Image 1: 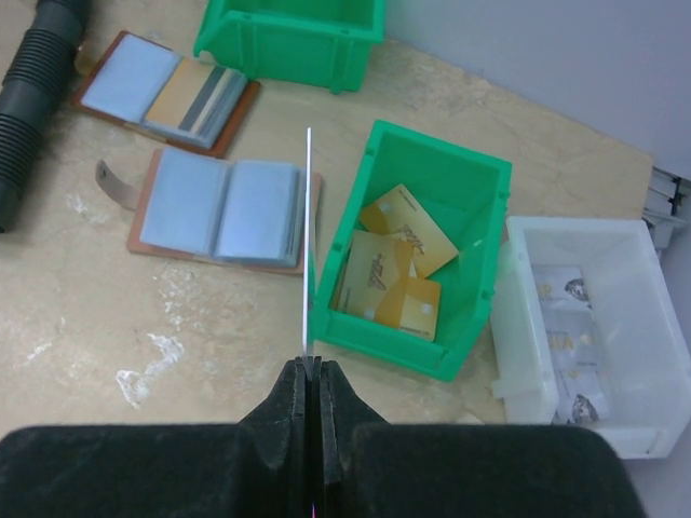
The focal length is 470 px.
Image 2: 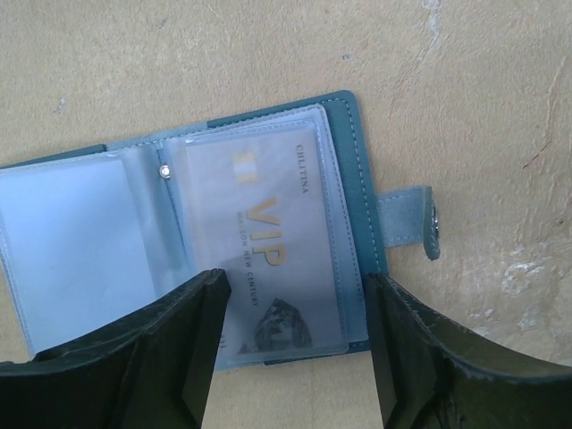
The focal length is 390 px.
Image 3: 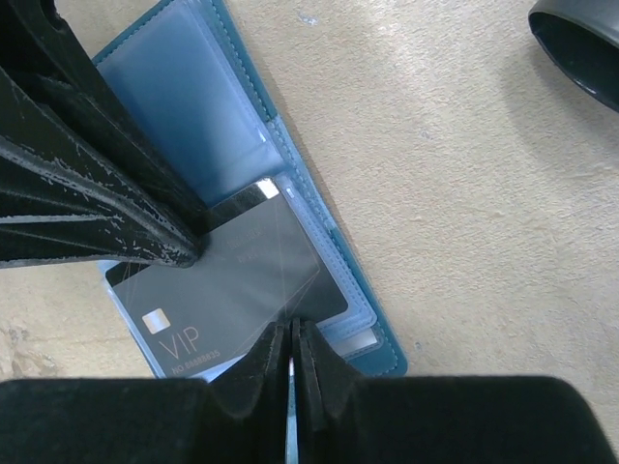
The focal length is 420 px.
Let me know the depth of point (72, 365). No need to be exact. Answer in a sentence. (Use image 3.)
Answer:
From the lens, point (72, 365) is about 20 centimetres away.
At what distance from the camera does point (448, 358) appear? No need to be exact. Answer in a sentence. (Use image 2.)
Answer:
Point (448, 358) sits 7 centimetres from the camera.
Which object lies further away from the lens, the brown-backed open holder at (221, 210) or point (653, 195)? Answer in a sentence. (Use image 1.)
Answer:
Of the two, the brown-backed open holder at (221, 210) and point (653, 195), the farther is point (653, 195).
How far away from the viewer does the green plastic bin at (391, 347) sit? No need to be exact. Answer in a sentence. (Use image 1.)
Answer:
Relative to the camera, the green plastic bin at (391, 347) sits at a depth of 36 centimetres.
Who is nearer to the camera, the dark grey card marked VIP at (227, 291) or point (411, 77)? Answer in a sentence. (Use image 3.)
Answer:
Looking at the dark grey card marked VIP at (227, 291) and point (411, 77), what sits nearer the lens is point (411, 77).
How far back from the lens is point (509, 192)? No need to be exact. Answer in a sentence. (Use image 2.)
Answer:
Point (509, 192) has a depth from the camera of 14 centimetres.
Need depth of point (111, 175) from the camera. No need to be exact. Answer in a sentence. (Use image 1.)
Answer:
Looking through the camera, point (111, 175) is about 39 centimetres away.
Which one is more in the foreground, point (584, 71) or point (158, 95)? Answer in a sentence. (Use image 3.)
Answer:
Between point (584, 71) and point (158, 95), the one closer to the camera is point (584, 71).
